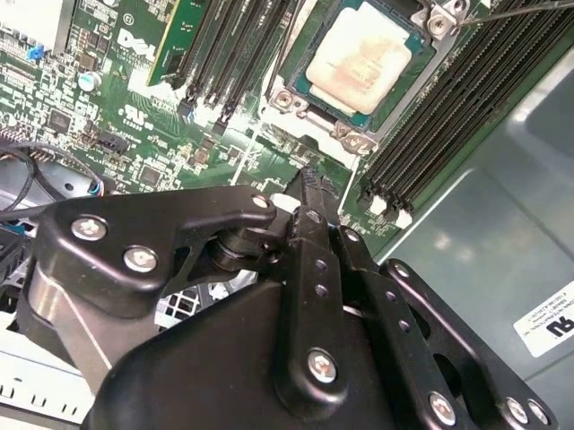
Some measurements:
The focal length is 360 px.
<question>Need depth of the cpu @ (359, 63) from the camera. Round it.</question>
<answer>Depth: 18 centimeters.</answer>
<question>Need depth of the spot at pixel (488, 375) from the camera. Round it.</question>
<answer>Depth: 9 centimeters.</answer>
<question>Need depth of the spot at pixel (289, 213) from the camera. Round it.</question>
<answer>Depth: 13 centimeters.</answer>
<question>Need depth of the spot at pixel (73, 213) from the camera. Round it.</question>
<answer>Depth: 7 centimeters.</answer>
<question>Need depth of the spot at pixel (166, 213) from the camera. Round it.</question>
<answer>Depth: 9 centimeters.</answer>
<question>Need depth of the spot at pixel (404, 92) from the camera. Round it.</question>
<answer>Depth: 19 centimeters.</answer>
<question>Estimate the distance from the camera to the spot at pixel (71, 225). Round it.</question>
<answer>The spot at pixel (71, 225) sits about 7 centimeters away.</answer>
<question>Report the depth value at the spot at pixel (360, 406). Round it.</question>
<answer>I'd estimate 7 centimeters.</answer>
